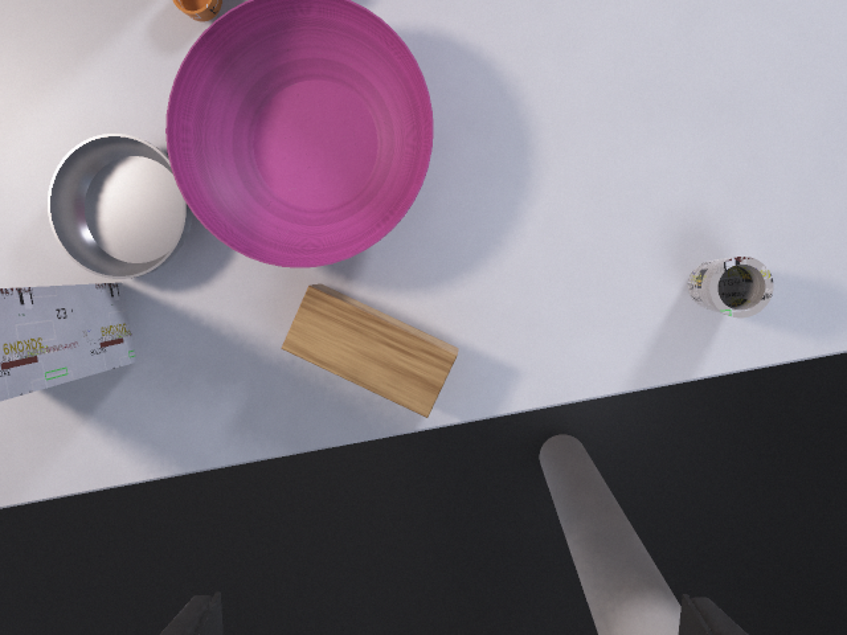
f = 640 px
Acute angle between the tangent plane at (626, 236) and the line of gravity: 90°
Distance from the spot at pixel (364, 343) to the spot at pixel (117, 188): 9in
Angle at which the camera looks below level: 84°
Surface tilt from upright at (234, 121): 57°
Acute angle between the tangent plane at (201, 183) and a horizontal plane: 54°
